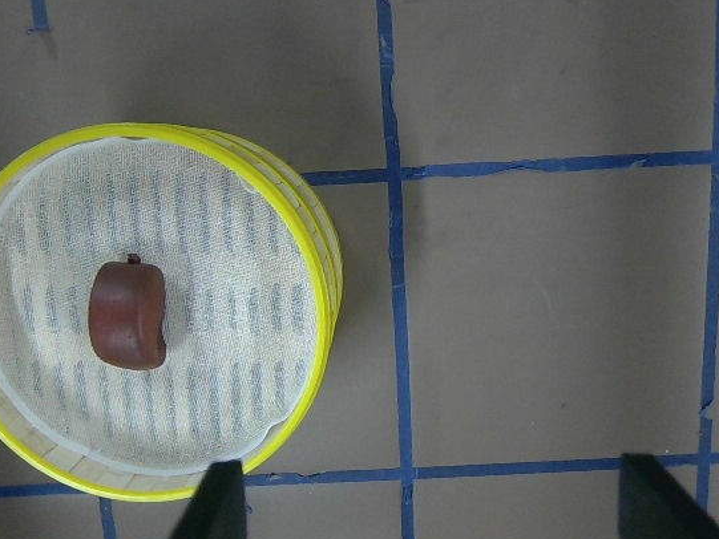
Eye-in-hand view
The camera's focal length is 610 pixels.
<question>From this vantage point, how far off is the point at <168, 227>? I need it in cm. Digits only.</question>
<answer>38</answer>
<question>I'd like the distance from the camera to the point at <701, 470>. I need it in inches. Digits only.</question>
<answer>19</answer>
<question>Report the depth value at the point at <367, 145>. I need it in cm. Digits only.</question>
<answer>44</answer>
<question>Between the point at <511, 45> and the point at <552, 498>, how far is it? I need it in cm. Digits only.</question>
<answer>35</answer>
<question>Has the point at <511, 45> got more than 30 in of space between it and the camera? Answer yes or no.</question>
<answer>No</answer>
